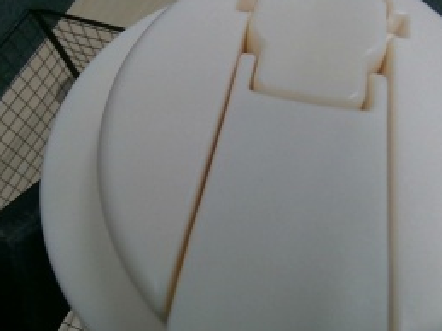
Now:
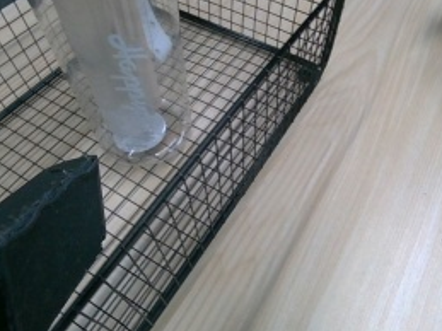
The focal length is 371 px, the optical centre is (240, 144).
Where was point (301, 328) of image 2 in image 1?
out of view
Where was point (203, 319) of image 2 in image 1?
out of view
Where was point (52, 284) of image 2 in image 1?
on the gripper
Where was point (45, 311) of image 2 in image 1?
on the gripper
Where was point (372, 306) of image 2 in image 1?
out of view
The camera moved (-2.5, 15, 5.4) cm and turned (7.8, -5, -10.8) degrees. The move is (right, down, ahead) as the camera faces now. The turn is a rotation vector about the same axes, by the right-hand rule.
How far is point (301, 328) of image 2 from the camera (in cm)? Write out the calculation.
Match in image 1: out of view, so can't triangulate
Depth ≈ 22.0 cm
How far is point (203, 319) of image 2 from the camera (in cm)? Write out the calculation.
Match in image 1: out of view, so can't triangulate
Depth ≈ 22.2 cm
